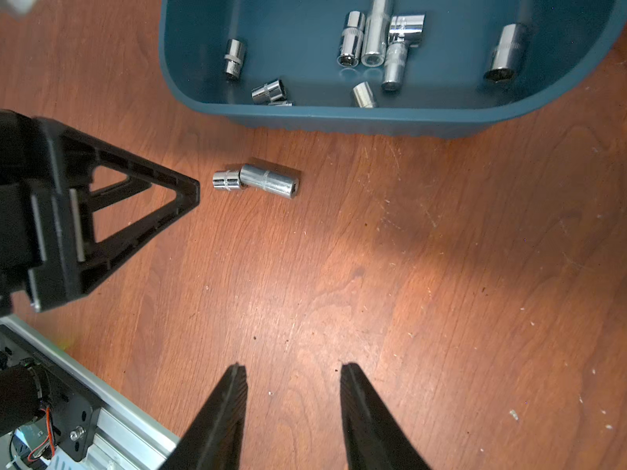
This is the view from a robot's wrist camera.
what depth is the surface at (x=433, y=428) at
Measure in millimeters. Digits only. 194
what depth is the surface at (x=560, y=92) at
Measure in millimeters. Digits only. 118
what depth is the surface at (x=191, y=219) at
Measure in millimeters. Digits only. 247
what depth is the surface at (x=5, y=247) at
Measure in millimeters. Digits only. 90
